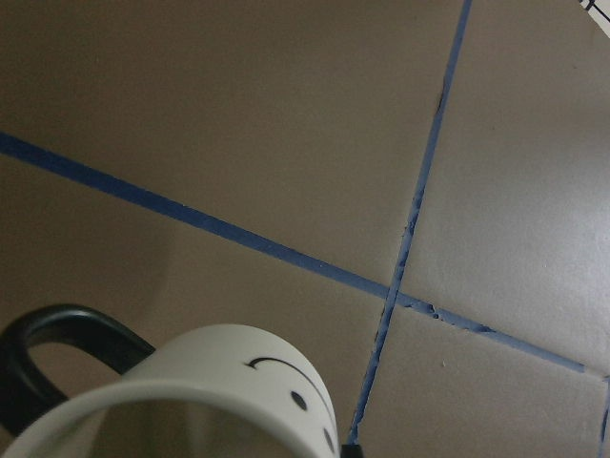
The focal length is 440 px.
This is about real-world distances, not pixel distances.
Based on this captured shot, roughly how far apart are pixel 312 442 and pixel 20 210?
207mm

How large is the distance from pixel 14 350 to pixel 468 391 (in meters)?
0.36

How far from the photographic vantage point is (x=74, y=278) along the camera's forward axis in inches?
9.71

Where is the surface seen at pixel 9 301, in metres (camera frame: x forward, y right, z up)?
(0.233, -0.156, -0.038)

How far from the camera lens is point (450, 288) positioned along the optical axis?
1.265ft

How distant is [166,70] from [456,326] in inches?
12.15

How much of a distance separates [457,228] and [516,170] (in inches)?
3.83

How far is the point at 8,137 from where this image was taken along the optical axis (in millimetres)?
232

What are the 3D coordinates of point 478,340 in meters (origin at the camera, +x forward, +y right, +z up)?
(0.403, 0.159, -0.100)

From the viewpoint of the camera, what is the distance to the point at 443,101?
38.1 centimetres

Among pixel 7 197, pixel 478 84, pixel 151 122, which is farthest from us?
pixel 478 84

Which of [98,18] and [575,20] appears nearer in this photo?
[98,18]

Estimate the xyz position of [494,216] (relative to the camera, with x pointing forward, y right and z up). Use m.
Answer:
(0.413, 0.176, 0.014)

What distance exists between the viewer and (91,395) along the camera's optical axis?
104 millimetres

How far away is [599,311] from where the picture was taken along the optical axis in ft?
1.63

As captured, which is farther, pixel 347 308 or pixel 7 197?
pixel 347 308

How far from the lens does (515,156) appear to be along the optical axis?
426 mm

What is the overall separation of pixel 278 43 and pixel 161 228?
0.495 ft

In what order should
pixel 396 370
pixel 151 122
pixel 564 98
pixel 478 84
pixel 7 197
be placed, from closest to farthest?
pixel 7 197, pixel 151 122, pixel 396 370, pixel 478 84, pixel 564 98

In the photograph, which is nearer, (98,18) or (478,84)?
(98,18)

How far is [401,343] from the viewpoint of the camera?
355mm

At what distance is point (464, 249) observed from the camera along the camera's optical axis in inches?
15.56

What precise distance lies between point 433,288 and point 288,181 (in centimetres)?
16.0
